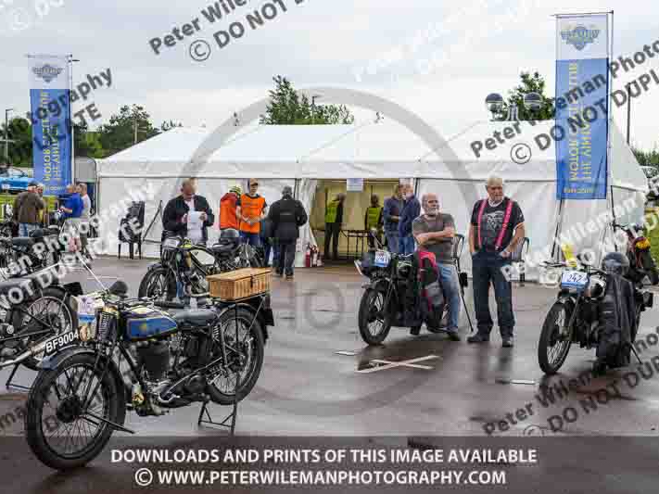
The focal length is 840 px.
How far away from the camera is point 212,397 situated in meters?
6.40

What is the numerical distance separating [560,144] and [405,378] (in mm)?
9925

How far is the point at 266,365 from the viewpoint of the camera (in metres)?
8.57

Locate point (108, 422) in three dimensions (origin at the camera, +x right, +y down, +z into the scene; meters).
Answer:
(-1.41, 1.12, 5.38)

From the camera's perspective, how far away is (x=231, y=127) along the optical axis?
79.7 ft

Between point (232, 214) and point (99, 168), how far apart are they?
6.97 metres

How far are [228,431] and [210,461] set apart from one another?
0.66 meters

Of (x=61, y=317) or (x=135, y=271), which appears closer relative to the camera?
(x=61, y=317)

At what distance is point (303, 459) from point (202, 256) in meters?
14.1

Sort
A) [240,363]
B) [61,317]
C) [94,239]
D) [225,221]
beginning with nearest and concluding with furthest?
[240,363], [61,317], [225,221], [94,239]

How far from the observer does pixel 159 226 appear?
71.5 feet

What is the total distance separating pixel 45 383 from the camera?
16.4ft

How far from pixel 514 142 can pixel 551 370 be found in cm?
1068

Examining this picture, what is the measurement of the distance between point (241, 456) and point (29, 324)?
3075mm

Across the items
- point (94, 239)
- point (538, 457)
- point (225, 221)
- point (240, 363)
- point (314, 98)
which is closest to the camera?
point (538, 457)

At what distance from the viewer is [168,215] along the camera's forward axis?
1267cm

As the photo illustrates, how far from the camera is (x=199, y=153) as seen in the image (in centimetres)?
2137

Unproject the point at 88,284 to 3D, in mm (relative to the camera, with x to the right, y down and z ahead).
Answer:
(-4305, 662, 15029)

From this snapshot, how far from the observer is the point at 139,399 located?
5485 mm

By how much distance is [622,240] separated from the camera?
732 inches

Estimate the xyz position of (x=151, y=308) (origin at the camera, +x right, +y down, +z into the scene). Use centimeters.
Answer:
(-120, 41, 568)

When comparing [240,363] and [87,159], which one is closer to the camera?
[240,363]

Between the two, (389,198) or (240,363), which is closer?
(240,363)
